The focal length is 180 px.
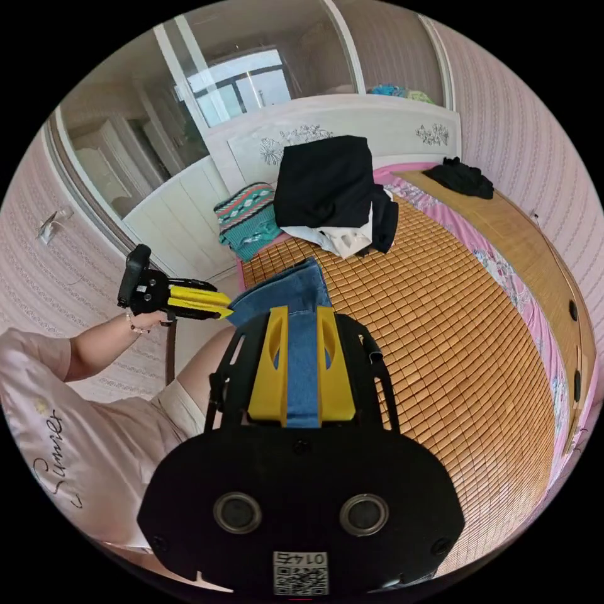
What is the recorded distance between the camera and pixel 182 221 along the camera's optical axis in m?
0.997

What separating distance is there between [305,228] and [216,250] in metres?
1.087

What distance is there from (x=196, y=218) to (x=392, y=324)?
1357 millimetres

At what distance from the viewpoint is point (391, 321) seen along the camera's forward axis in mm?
460

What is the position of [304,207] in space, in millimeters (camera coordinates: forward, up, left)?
(428, 267, -3)

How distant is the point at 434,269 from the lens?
1.656ft

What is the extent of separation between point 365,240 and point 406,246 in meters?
0.221

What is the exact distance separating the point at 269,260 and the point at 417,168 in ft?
4.418

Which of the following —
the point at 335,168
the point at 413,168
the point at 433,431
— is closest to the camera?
the point at 433,431

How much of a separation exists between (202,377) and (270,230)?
518 mm

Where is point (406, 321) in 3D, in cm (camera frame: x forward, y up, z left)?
(45.0, -4.2, -29.3)

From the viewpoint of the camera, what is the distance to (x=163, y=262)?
1.177 meters

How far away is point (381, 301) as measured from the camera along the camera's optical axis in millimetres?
496

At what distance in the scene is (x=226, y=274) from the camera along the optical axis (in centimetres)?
158.8

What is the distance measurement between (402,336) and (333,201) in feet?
1.291

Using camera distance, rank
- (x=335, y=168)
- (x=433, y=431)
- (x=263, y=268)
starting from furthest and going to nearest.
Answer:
(x=263, y=268) > (x=335, y=168) > (x=433, y=431)

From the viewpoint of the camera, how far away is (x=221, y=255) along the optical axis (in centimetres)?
139.7

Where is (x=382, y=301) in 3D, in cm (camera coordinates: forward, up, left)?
(49.5, 1.6, -23.7)

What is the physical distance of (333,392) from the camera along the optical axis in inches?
2.59

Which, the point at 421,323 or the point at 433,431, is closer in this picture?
the point at 433,431

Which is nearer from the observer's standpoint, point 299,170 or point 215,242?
point 299,170

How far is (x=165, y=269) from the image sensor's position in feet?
4.048

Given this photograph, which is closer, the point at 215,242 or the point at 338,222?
the point at 338,222
